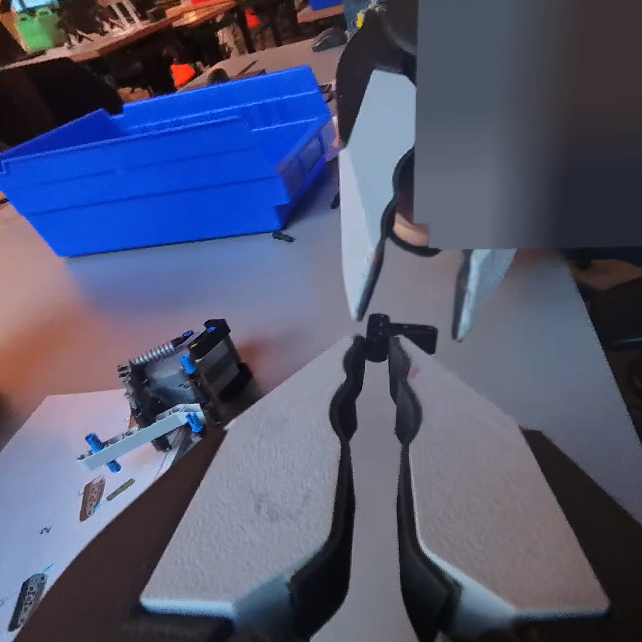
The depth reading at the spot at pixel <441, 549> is 6.6 cm.
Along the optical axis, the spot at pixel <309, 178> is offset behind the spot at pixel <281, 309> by 15.0 cm.
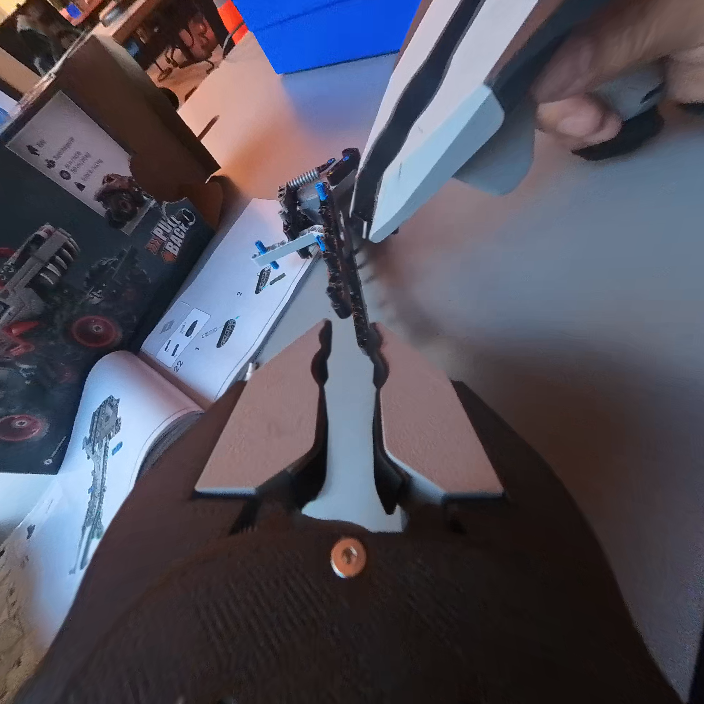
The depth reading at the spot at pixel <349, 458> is 16.1 cm.
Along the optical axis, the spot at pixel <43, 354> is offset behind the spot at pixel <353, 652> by 18.2 cm.
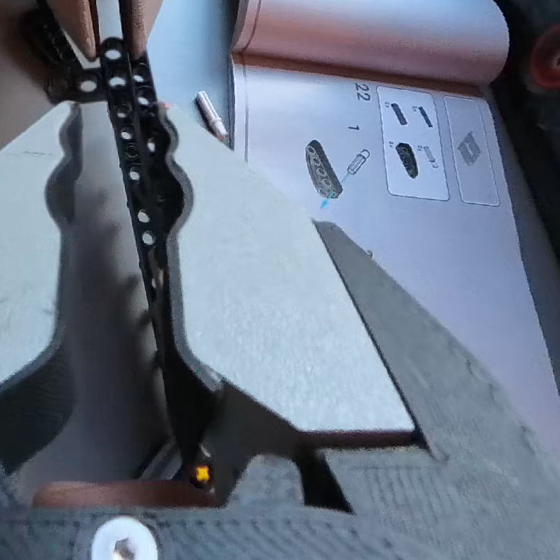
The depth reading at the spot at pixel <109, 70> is 14.0 cm.
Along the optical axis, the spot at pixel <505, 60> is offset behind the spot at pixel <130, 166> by 14.5 cm.
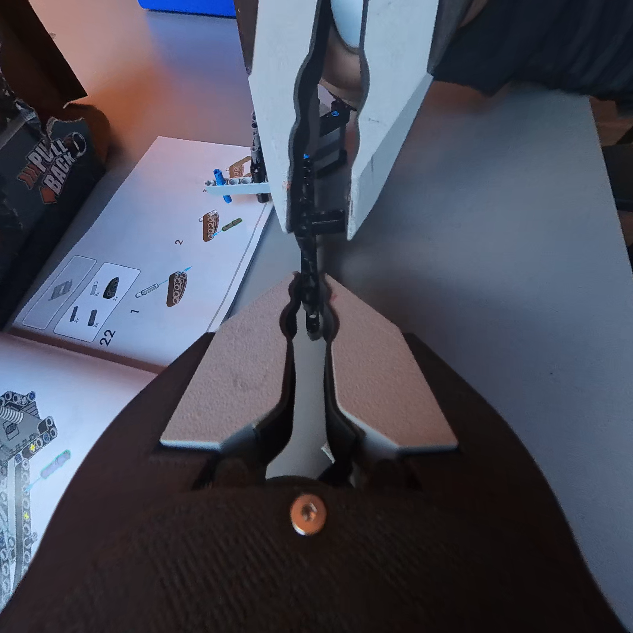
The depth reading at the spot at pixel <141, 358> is 17.1 cm.
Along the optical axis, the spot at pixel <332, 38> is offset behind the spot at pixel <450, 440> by 7.4 cm.
